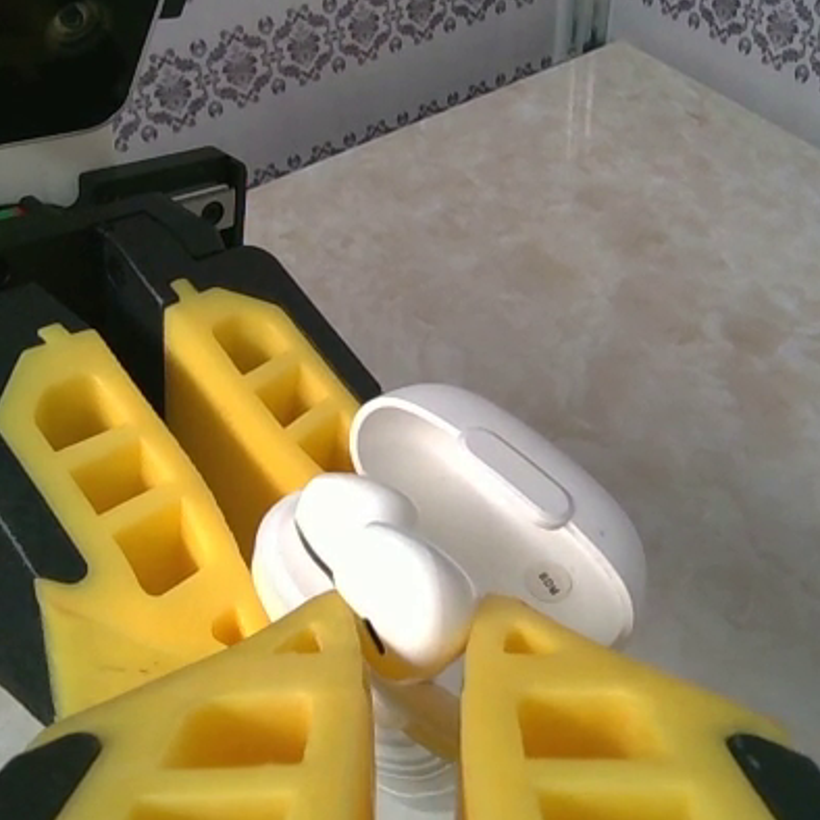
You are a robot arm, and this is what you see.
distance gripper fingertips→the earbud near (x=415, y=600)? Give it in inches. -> 0.6
